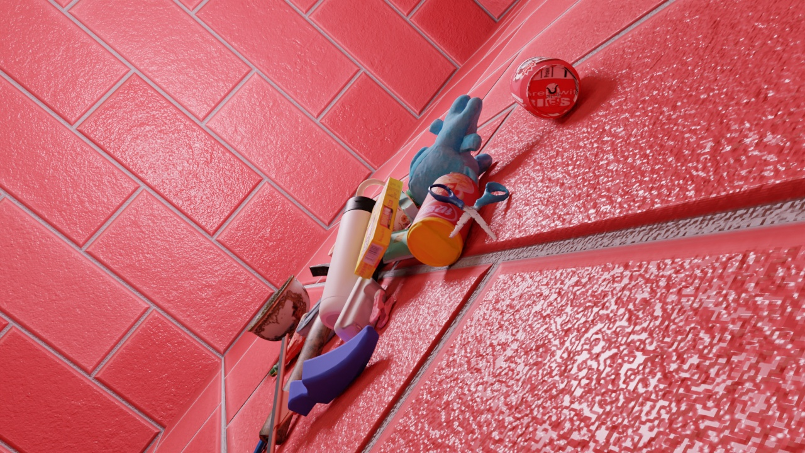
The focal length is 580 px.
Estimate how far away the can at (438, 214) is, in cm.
71.5
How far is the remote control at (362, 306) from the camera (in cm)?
77.9
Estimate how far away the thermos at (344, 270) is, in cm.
90.8
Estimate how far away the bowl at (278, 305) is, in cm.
129.4
